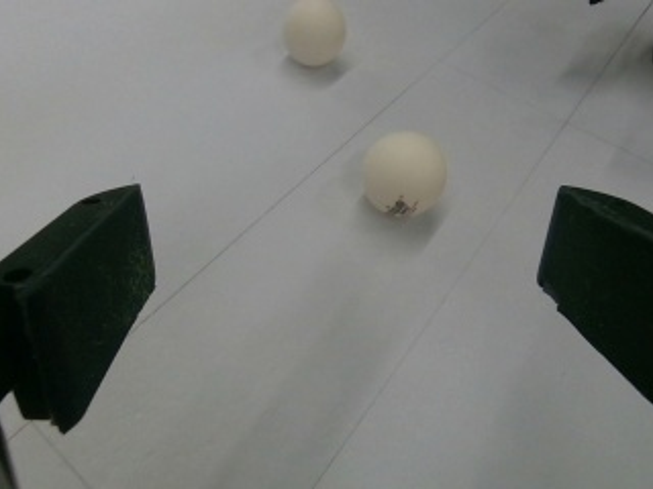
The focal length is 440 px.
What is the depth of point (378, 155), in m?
0.201
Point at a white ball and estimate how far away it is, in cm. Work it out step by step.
Location: (403, 161)
Endpoints: (405, 133), (405, 214)
Span in the image = 214 - 133 = 81 px
Actual span ≈ 3.7 cm
Distance from the camera = focal length * actual span / span in the image = 440 * 3.7 / 81 = 20.1 cm
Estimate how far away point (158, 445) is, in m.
0.154
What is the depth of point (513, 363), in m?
0.182
